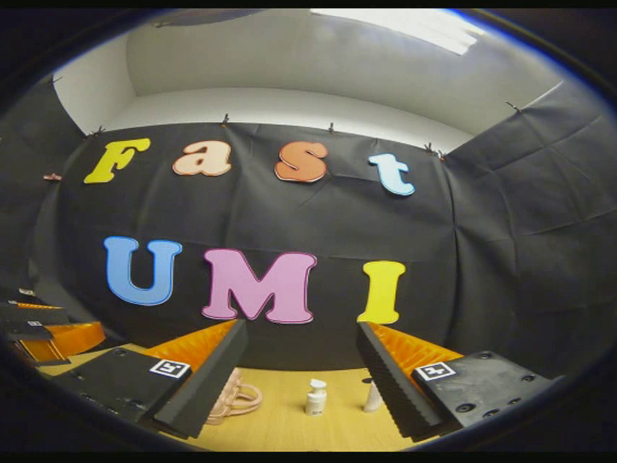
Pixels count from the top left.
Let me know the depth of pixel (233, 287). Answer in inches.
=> It's 26.1 in away.
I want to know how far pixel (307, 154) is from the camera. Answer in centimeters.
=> Pixel (307, 154) sits about 84.1 cm away.
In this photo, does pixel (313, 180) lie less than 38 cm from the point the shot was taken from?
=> No
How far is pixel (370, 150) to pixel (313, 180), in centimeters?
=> 35.5 cm
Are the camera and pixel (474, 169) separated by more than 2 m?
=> No
